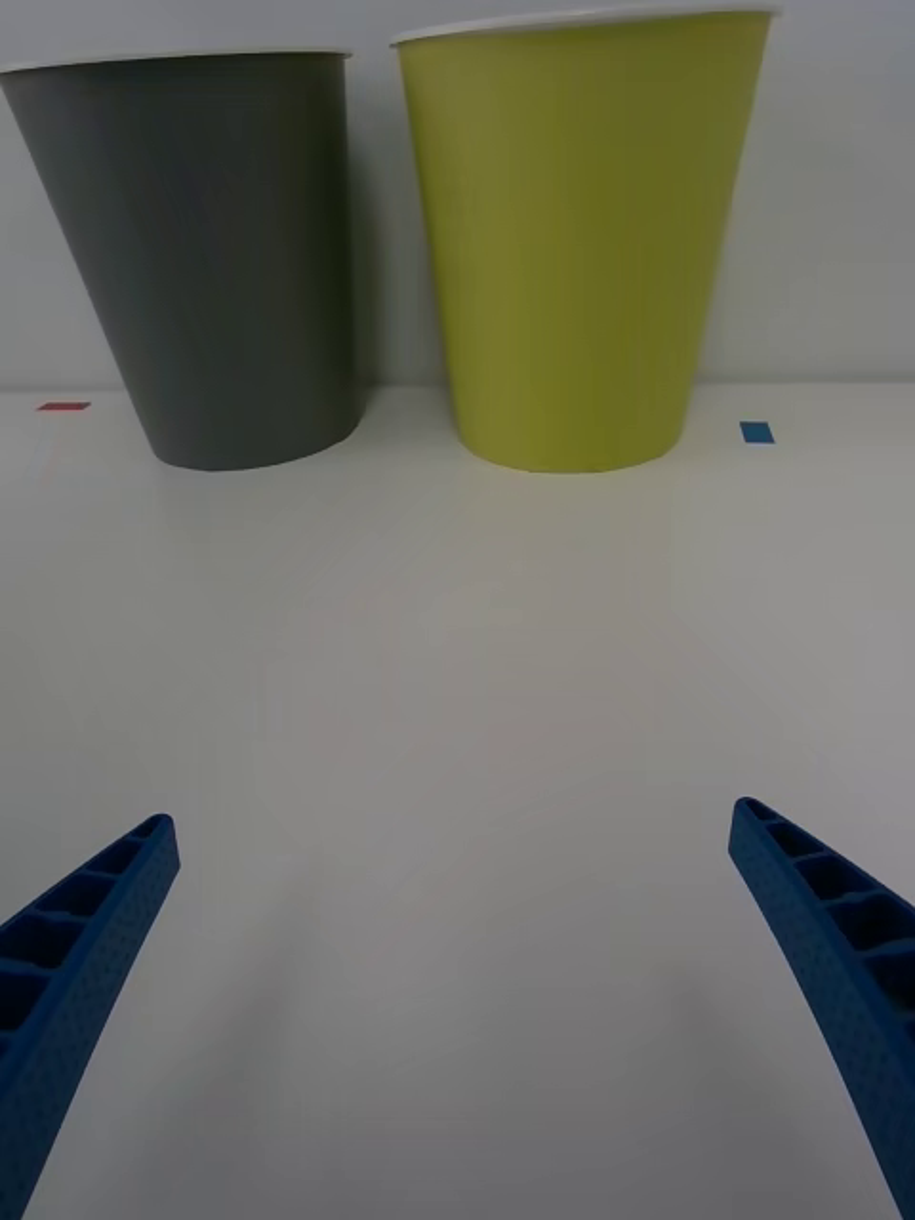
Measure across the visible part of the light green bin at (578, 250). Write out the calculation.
Real size: about 22.9 cm
Edge pixels: (583, 15), (602, 471)
Apparent size = sqrt((602 - 583)^2 + (471 - 15)^2) = 456 px
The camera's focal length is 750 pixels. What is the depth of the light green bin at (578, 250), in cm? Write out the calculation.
Depth = focal length * real size / apparent size = 750 * 22.9 / 456 = 37.7 cm
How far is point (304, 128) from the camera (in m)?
0.414
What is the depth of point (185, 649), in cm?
34.4
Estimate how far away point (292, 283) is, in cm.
45.8
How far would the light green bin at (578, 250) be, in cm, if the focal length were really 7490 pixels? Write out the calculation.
Depth = focal length * real size / apparent size = 7490 * 22.9 / 456 = 376.1 cm
